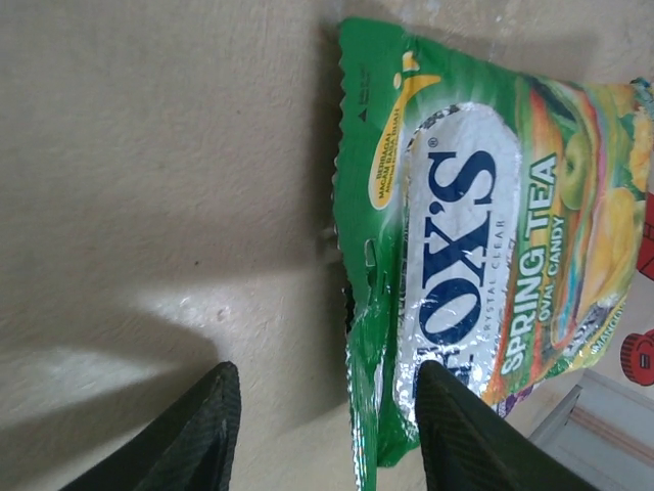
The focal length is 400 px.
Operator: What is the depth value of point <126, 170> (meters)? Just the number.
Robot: 0.066
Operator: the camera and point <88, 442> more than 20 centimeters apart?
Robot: No
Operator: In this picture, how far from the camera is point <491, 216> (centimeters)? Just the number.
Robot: 11.1
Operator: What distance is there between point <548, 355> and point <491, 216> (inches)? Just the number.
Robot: 2.8
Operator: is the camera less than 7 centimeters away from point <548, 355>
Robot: No
